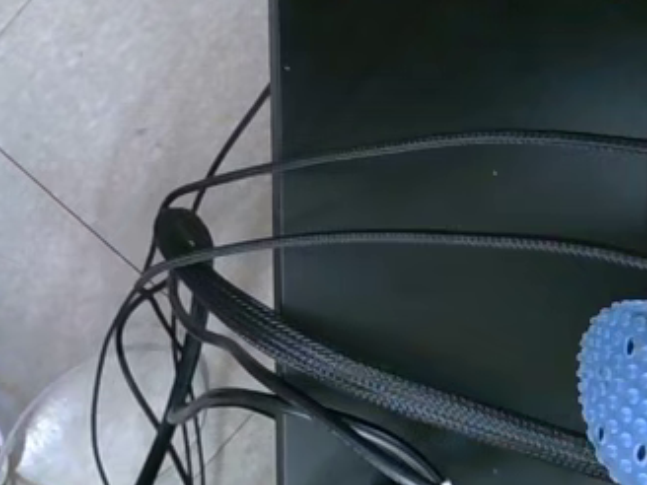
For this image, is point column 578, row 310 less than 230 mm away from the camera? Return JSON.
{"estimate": false}
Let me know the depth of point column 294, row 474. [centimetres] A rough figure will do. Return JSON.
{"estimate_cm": 32}
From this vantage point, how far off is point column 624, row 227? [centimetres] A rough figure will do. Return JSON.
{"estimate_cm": 34}
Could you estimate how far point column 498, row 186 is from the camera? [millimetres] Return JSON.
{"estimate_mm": 327}
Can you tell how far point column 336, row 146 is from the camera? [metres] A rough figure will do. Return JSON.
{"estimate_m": 0.32}
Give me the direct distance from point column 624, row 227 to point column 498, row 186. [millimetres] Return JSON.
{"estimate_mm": 55}
